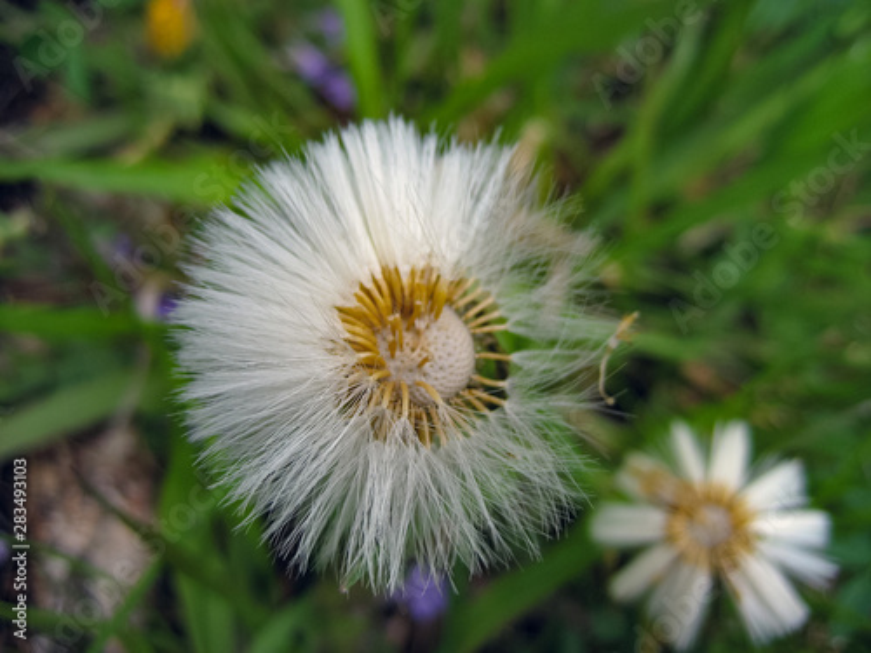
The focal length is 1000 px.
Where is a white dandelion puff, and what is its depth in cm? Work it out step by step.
Position in the image: (391, 356)
Edges: (352, 129), (429, 572)
Size in the image = √((429 − 352)² + (572 − 129)²) = 450 px
Physical size ≈ 3.8 cm
Distance = focal length × physical size ÷ size in the image = 1000 × 3.8 ÷ 450 = 8.4 cm
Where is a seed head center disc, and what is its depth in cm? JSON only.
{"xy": [431, 357], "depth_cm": 8.4}
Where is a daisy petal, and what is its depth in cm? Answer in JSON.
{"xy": [765, 599], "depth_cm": 10.7}
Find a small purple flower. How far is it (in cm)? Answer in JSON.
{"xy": [424, 594], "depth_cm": 11.5}
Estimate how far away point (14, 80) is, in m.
0.138
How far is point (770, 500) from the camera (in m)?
0.111
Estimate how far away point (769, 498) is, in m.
0.111
